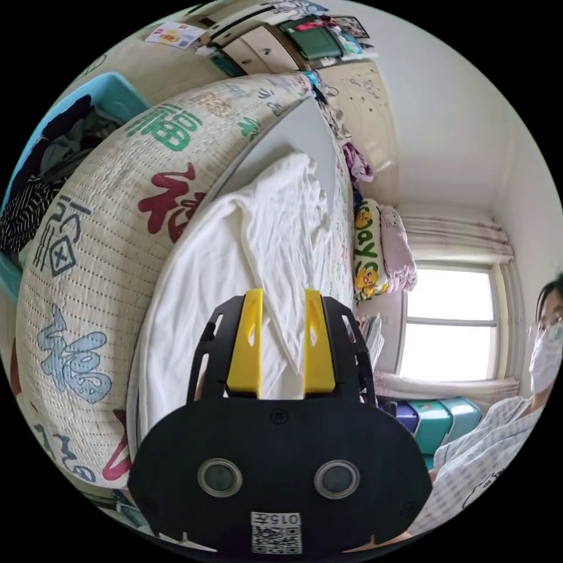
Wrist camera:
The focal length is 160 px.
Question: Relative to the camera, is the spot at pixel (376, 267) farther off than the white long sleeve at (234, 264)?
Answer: Yep

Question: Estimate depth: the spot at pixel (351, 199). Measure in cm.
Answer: It's 127.5 cm away.

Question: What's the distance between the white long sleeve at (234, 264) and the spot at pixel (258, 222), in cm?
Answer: Roughly 7.9 cm.

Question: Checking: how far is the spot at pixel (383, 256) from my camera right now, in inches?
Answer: Depth: 45.5 in.

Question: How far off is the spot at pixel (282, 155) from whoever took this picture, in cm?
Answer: The camera is 28.4 cm from the spot at pixel (282, 155).

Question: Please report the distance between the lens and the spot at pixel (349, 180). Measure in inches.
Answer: It's 48.3 in away.

